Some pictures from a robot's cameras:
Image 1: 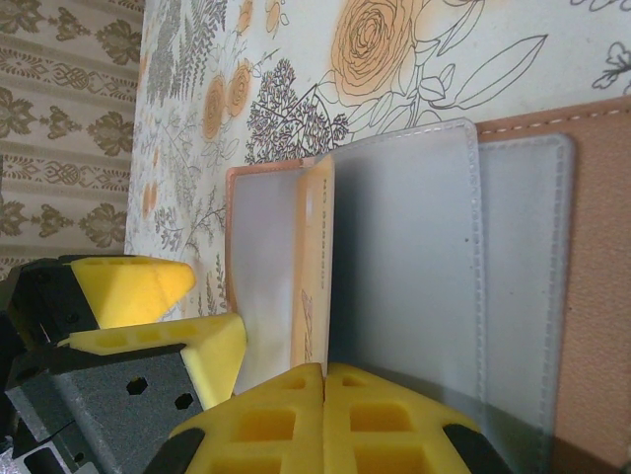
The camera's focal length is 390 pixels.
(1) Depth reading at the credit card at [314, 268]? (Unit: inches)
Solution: About 4.0 inches.
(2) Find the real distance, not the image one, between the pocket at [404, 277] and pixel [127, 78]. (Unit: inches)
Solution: It comes to 25.5 inches.
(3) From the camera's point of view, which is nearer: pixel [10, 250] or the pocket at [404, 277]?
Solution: It's the pocket at [404, 277].
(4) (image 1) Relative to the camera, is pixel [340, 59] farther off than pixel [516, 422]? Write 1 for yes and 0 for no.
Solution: 1
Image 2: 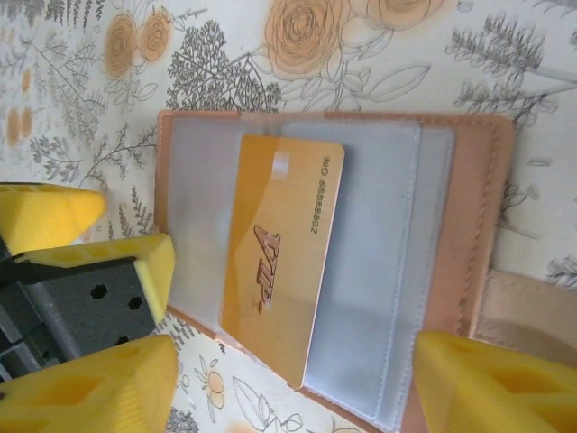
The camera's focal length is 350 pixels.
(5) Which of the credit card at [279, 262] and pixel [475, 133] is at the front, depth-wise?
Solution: That would be pixel [475, 133].
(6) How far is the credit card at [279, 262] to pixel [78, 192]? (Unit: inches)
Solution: 6.2 inches or so.
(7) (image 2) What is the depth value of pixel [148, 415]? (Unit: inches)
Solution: 2.9 inches, roughly.
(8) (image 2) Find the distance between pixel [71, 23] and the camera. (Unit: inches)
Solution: It's about 10.5 inches away.
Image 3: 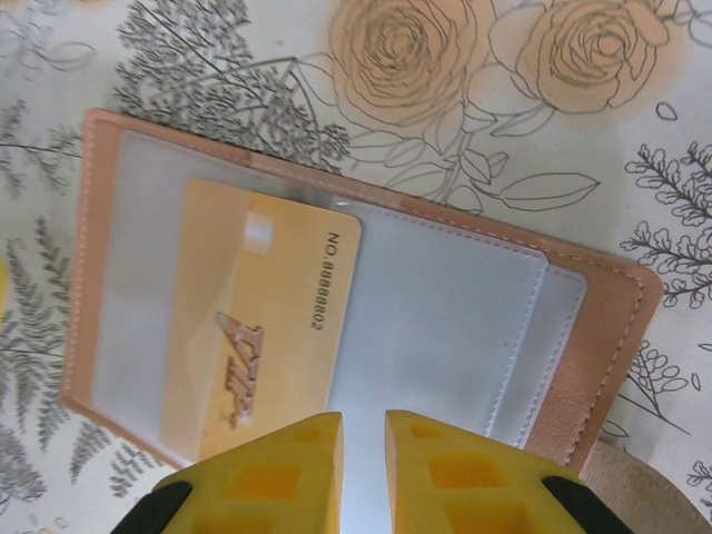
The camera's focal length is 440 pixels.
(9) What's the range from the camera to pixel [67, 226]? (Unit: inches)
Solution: It's 5.9 inches away.
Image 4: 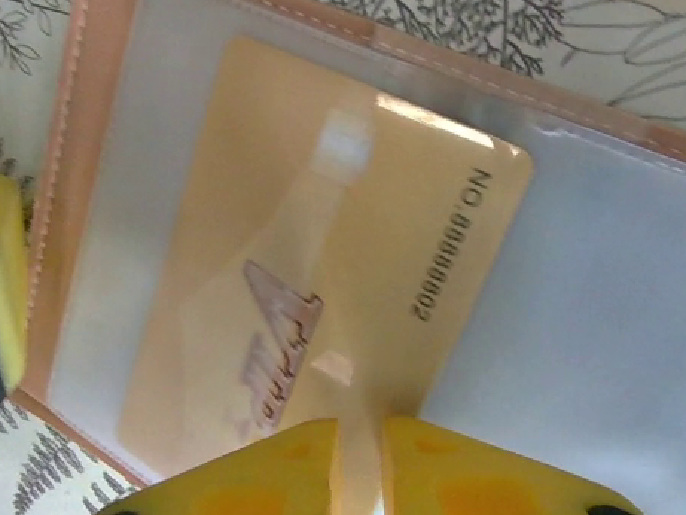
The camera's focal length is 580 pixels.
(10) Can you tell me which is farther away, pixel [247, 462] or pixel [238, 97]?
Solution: It would be pixel [238, 97].
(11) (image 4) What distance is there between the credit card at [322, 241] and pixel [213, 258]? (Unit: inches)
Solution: roughly 0.9 inches
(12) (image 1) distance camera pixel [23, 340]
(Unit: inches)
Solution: Pixel [23, 340] sits about 5.8 inches away.
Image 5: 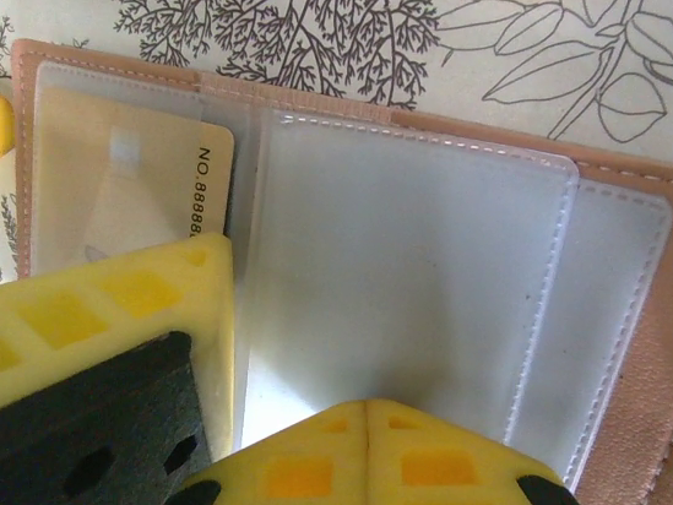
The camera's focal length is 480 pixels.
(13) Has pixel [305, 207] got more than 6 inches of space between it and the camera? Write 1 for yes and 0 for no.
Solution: 0
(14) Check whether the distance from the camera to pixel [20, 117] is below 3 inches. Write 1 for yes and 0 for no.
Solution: 0
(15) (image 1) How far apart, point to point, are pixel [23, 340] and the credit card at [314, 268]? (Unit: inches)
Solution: roughly 5.0 inches
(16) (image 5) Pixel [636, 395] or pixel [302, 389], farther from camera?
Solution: Pixel [302, 389] is further.
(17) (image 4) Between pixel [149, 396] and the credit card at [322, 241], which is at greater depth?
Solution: Pixel [149, 396], I'd say.
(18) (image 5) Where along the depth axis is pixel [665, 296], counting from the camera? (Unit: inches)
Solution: About 2.7 inches from the camera.
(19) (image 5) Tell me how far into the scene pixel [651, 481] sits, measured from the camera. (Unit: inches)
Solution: That's 3.0 inches.
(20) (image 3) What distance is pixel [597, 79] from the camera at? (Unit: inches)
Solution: Approximately 3.6 inches.
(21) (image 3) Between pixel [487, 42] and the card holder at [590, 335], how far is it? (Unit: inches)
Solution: Straight line: 2.8 inches.
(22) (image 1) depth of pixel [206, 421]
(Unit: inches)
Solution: Roughly 2.6 inches.
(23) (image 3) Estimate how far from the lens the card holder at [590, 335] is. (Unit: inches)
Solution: 3.9 inches or so.
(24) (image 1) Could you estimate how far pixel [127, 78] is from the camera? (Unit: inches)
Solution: Depth: 23.4 inches.
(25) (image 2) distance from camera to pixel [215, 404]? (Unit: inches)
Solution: It's 6.7 inches away.
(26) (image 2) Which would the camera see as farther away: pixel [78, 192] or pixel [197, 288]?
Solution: Pixel [78, 192], by depth.
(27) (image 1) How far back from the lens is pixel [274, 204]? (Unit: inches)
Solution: The depth is 5.7 inches.
